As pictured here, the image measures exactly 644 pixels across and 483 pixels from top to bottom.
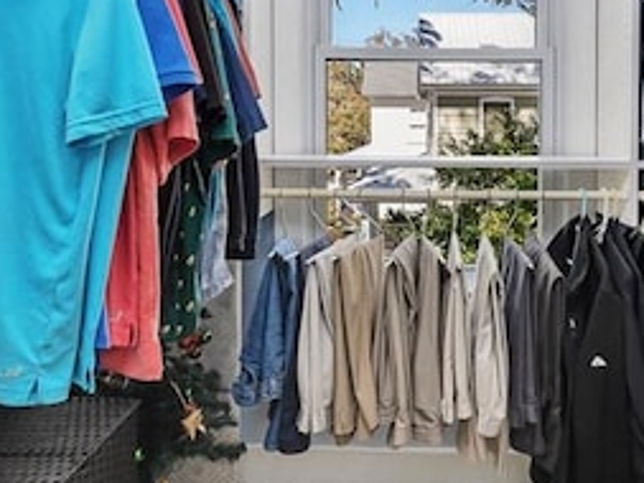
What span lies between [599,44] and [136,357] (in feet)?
6.16

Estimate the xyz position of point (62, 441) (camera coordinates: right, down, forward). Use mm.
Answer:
(-499, 379, 1531)

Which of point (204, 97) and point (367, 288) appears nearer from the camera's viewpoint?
point (204, 97)

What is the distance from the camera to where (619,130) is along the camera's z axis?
2194 millimetres

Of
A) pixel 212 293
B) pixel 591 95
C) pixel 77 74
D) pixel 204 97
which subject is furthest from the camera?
pixel 591 95

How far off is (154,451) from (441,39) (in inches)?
64.7

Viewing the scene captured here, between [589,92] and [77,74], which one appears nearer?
[77,74]

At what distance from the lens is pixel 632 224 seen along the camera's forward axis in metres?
2.15

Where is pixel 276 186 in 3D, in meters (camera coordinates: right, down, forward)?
(-0.15, -0.21, 2.58)

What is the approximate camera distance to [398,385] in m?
2.16

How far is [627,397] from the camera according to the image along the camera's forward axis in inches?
74.9

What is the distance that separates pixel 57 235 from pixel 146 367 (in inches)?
12.7

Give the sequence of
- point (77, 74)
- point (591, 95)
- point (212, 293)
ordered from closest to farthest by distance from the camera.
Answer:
point (77, 74) → point (212, 293) → point (591, 95)

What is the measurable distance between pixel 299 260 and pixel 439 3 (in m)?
1.10

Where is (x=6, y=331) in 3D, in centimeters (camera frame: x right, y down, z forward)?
(-46, 13, 115)

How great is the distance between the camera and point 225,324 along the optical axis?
7.99 feet

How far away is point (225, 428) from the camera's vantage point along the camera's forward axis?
247 cm

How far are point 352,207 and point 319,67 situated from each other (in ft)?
1.73

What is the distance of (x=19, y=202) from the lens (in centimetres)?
114

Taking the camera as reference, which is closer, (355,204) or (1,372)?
(1,372)

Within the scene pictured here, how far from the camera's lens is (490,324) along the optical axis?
2120 millimetres

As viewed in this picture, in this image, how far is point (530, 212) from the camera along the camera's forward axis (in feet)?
8.42

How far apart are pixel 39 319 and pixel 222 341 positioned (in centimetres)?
130
